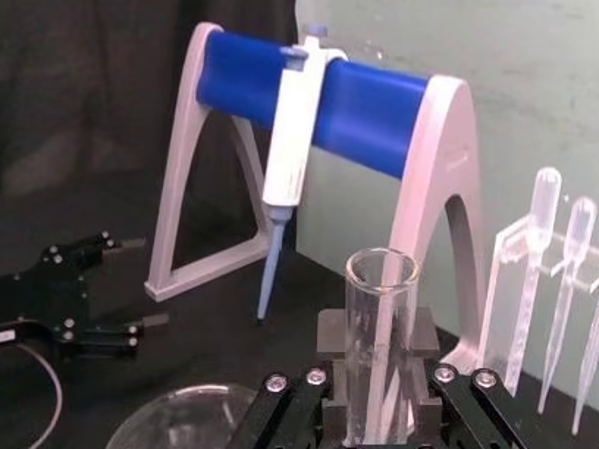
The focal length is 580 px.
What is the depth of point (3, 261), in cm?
65.2
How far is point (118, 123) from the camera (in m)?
0.89
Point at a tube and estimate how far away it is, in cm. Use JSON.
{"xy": [382, 276], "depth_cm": 14.6}
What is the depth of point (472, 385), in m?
0.13
